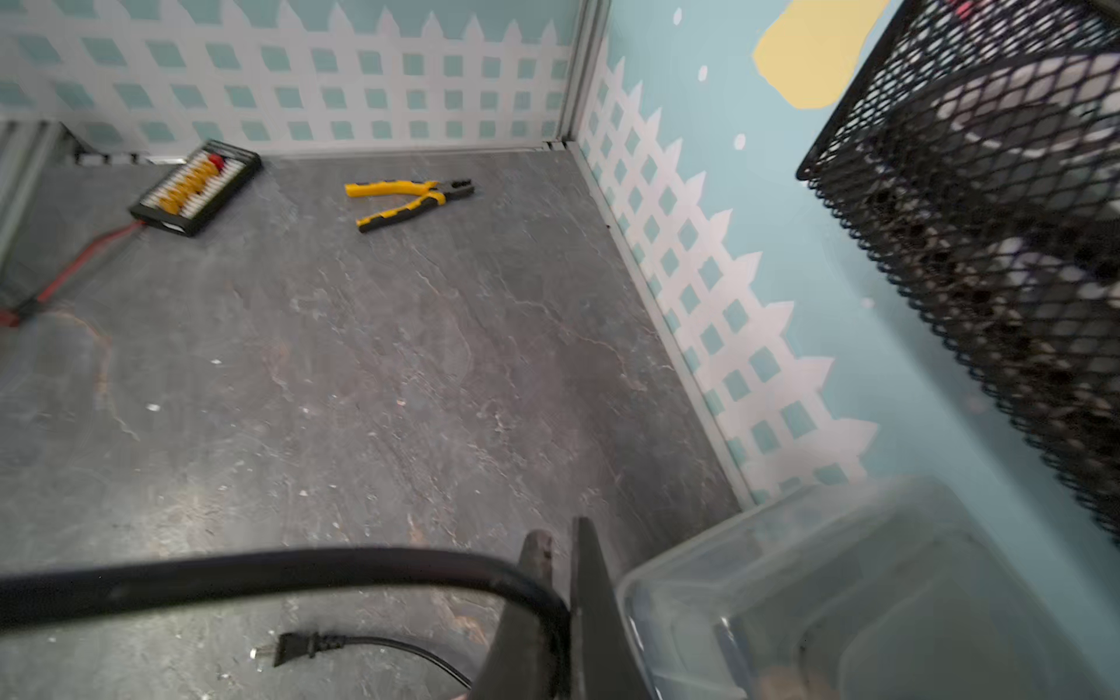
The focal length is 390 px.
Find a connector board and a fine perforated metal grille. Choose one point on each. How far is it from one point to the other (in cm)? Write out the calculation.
Connector board: at (184, 200), depth: about 46.9 cm
Fine perforated metal grille: at (962, 164), depth: about 13.7 cm
Offset in the image plane: about 59.3 cm
Depth offset = 46.9 - 13.7 = 33.2 cm
Straight-line distance = sqrt(offset in the image plane^2 + depth offset^2) = sqrt(59.3^2 + 33.2^2) = 68.0 cm
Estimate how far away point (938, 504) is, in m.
0.239
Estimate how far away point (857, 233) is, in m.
0.168
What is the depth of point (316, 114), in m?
0.604
